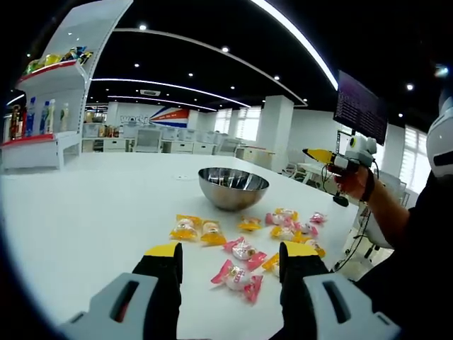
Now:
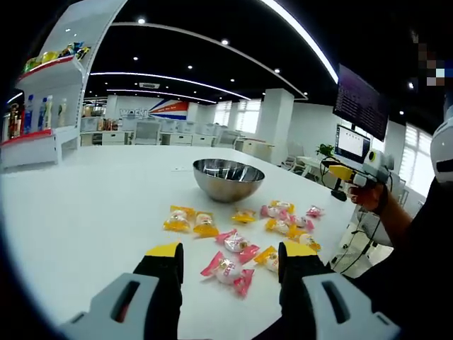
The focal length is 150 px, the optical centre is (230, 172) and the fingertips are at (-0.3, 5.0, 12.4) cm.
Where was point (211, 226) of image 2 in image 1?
[218, 234]
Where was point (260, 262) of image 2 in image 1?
[268, 268]
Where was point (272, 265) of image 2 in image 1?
[277, 270]
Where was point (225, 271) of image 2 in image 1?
[235, 278]
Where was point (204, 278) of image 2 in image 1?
[215, 286]
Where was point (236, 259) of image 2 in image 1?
[245, 266]
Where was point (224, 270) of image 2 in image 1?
[234, 278]
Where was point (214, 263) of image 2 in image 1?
[224, 270]
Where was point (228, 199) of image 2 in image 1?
[234, 207]
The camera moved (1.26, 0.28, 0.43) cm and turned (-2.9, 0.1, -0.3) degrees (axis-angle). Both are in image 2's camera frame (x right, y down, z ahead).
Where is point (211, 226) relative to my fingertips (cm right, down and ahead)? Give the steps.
Same point in image 1: (218, 234)
Lens distortion: small
Without the rotation = (218, 234) rotated by (2.9, -0.1, 0.3) degrees = (218, 225)
Parallax in x = 218 − 211 = 7 px, too small to triangulate
Depth ≈ 27.5 cm
Right of the camera ≈ -3.8 cm
Down from the camera ≈ 10.4 cm
Offset = (right, down, depth) − fingertips = (-3.8, 10.4, 27.5) − (-0.3, 5.0, 12.4) = (-3.5, 5.4, 15.1) cm
Would closing now pinch that exact spot? no
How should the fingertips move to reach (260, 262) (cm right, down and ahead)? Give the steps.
Same point in image 1: (268, 268)
Lens distortion: too large to triangulate
Depth ≈ 20.7 cm
Right of the camera ≈ 4.8 cm
Down from the camera ≈ 14.5 cm
Offset = (right, down, depth) − fingertips = (4.8, 14.5, 20.7) − (-0.3, 5.0, 12.4) = (5.1, 9.5, 8.3) cm
Would closing now pinch that exact spot? no
